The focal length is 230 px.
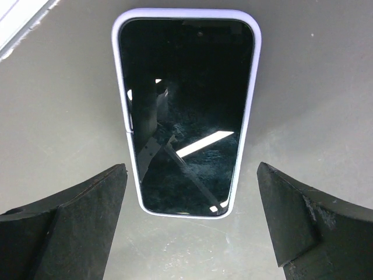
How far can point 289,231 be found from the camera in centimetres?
10.0

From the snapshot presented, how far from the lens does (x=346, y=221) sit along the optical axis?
0.207 ft

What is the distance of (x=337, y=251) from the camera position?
2.65 inches

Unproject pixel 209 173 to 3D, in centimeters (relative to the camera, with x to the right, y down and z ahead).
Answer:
(1.4, 2.3, 16.2)

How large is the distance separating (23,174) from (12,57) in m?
0.10

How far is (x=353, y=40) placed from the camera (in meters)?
0.12

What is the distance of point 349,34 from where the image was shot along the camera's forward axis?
11.8cm

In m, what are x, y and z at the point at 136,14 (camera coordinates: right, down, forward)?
(-0.026, -0.061, 0.109)

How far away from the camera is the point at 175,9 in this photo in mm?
109

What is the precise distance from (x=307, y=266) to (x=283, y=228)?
0.02 m

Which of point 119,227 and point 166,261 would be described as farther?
point 166,261

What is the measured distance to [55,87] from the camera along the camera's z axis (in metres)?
0.14

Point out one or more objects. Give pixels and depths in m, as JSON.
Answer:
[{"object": "phone", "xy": [186, 111], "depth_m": 0.136}]

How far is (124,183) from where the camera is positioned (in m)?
0.15

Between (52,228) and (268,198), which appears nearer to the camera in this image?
(52,228)

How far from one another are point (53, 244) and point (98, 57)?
0.333 ft

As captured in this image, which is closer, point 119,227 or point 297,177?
point 297,177
